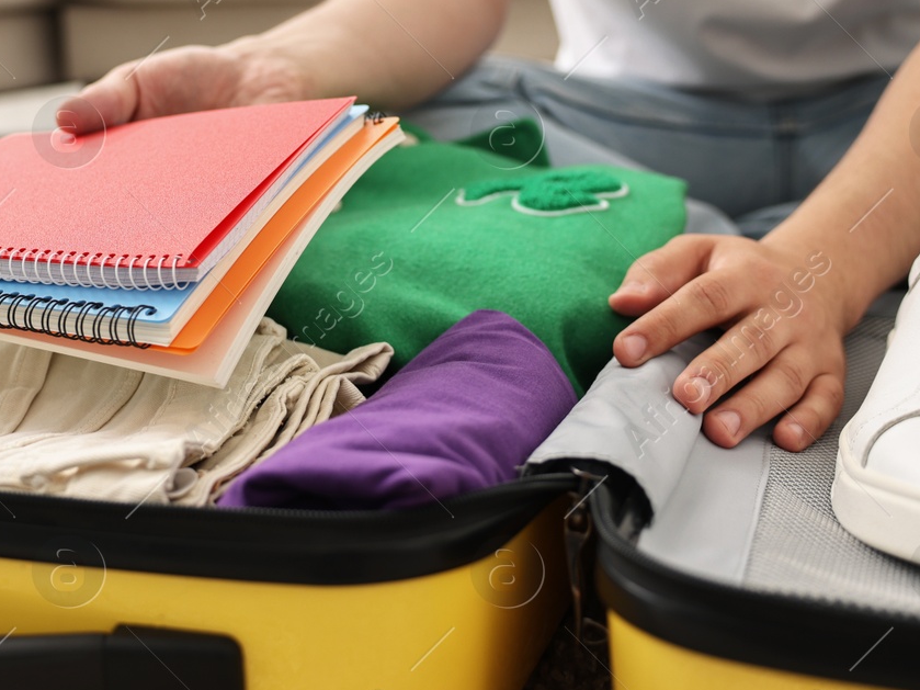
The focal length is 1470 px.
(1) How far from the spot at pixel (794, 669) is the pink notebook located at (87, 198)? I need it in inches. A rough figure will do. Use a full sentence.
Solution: From the pink notebook located at (87, 198) to the spot at pixel (794, 669) it is 15 inches.
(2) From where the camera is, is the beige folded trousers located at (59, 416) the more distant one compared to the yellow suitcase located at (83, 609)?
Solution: yes
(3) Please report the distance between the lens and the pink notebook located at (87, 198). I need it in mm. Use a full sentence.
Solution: In camera coordinates, the pink notebook located at (87, 198) has a depth of 684 millimeters.
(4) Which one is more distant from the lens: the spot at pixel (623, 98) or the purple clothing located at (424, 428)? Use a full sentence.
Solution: Of the spot at pixel (623, 98) and the purple clothing located at (424, 428), the more distant from the viewpoint is the spot at pixel (623, 98).
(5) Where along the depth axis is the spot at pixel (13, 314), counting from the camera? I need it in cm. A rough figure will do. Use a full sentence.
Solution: The range from the camera to the spot at pixel (13, 314) is 65 centimeters.
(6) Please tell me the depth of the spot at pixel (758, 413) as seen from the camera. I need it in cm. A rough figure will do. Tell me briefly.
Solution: The spot at pixel (758, 413) sits 65 centimeters from the camera.
